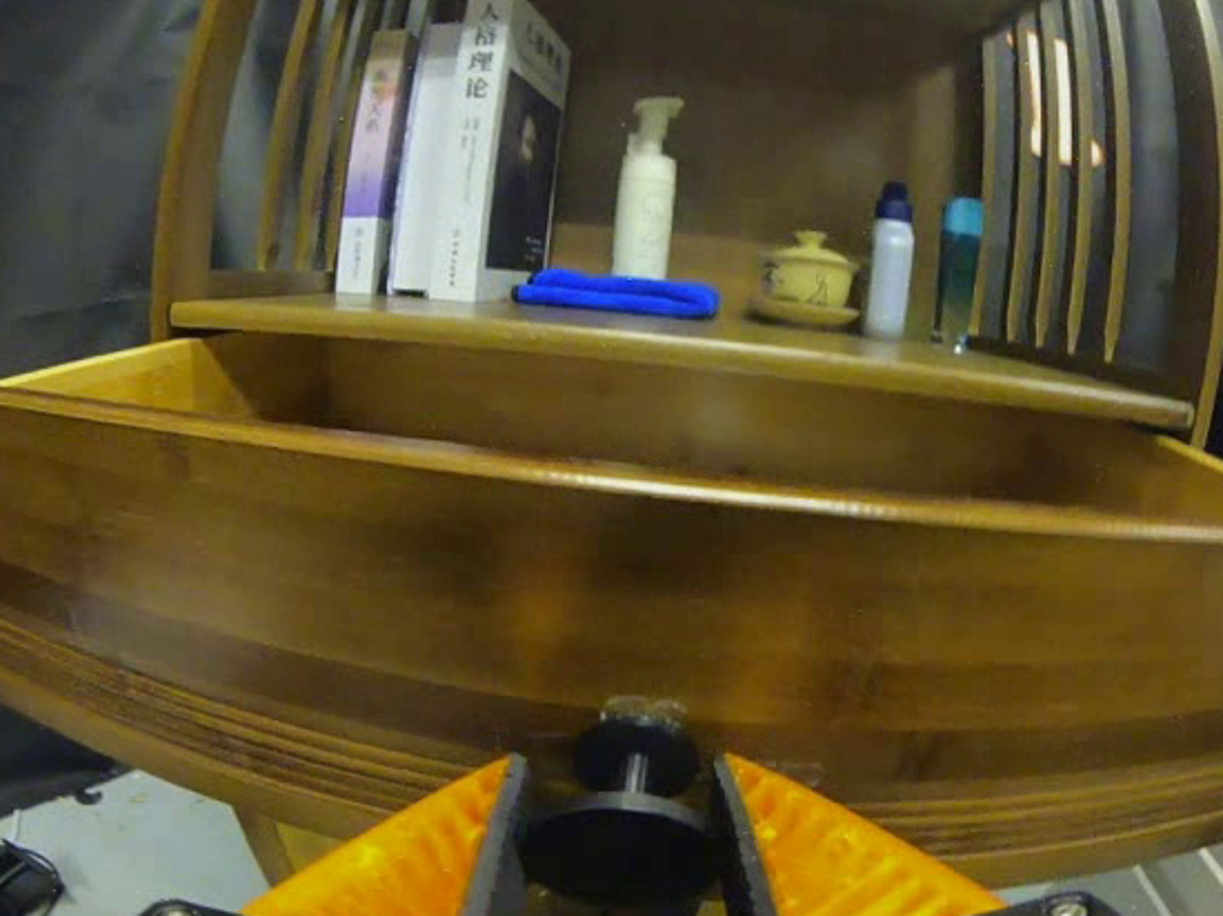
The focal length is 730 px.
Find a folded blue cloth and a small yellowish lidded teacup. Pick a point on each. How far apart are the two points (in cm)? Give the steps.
Folded blue cloth: pixel (617, 290), depth ~ 49.1 cm
Small yellowish lidded teacup: pixel (810, 276), depth ~ 50.6 cm
Difference in the image plane ~ 14.3 cm
Depth difference = 50.6 - 49.1 = 1.5 cm
Straight-line distance = sqrt(difference in the image plane**2 + depth difference**2) = sqrt(14.3**2 + 1.5**2) = 14.4 cm
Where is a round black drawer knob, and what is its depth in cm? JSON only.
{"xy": [621, 843], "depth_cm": 11.4}
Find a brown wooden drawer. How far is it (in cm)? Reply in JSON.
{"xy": [643, 610], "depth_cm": 14.4}
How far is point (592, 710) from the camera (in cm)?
15.2
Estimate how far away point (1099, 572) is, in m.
0.133
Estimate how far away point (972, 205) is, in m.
0.508
